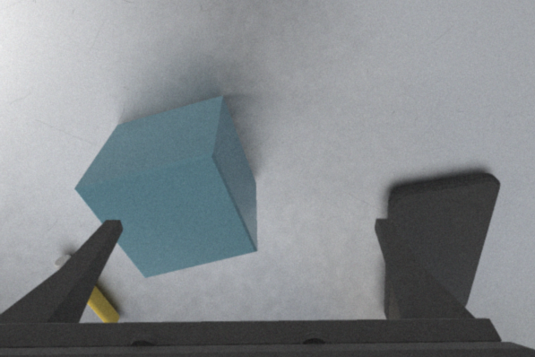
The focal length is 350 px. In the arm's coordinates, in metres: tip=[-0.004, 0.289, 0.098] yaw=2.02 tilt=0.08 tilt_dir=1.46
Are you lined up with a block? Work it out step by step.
Block: at (176, 188)
Where the gripper would land: (249, 116)
Offset right in the picture ≈ -0.030 m
Offset up in the picture ≈ -0.003 m
Picture right, in the arm's axes = (cos(yaw), sin(yaw)) = (cos(2.02), sin(2.02)) = (-0.434, 0.901)
Picture up, in the arm's axes = (-sin(yaw), cos(yaw)) = (-0.901, -0.434)
Move = offset right × picture right + offset up × picture up = -0.030 × (-0.434, 0.901) + (-0.003) × (-0.901, -0.434) = (0.016, -0.026) m
New position = tip + move = (-0.004, 0.289) + (0.016, -0.026) = (0.012, 0.263) m
Length of the move = √(0.016² + (-0.026)²) = 0.031 m
Lined up (within 0.02 m)? 0.031 ≥ 0.02, so no
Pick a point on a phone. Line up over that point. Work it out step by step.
Phone: at (444, 230)
Where the gripper would land: (249, 116)
Offset right in the picture ≈ 0.129 m
Offset up in the picture ≈ -0.085 m
Picture right, in the arm's axes = (cos(yaw), sin(yaw)) = (cos(2.02), sin(2.02)) = (-0.434, 0.901)
Picture up, in the arm's axes = (-sin(yaw), cos(yaw)) = (-0.901, -0.434)
Move = offset right × picture right + offset up × picture up = 0.129 × (-0.434, 0.901) + (-0.085) × (-0.901, -0.434) = (0.021, 0.153) m
New position = tip + move = (-0.004, 0.289) + (0.021, 0.153) = (0.017, 0.442) m
Length of the move = √(0.021² + 0.153²) = 0.154 m
Lined up to begin with (within 0.02 m)? 0.154 ≥ 0.02, so no
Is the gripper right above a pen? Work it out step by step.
Pen: at (95, 300)
Where the gripper would land: (249, 116)
Offset right in the picture ≈ -0.119 m
Offset up in the picture ≈ -0.136 m
Picture right, in the arm's axes = (cos(yaw), sin(yaw)) = (cos(2.02), sin(2.02)) = (-0.434, 0.901)
Picture up, in the arm's axes = (-sin(yaw), cos(yaw)) = (-0.901, -0.434)
Move = offset right × picture right + offset up × picture up = -0.119 × (-0.434, 0.901) + (-0.136) × (-0.901, -0.434) = (0.174, -0.048) m
New position = tip + move = (-0.004, 0.289) + (0.174, -0.048) = (0.170, 0.241) m
Length of the move = √(0.174² + (-0.048)²) = 0.180 m
Lined up (within 0.02 m)? 0.180 ≥ 0.02, so no
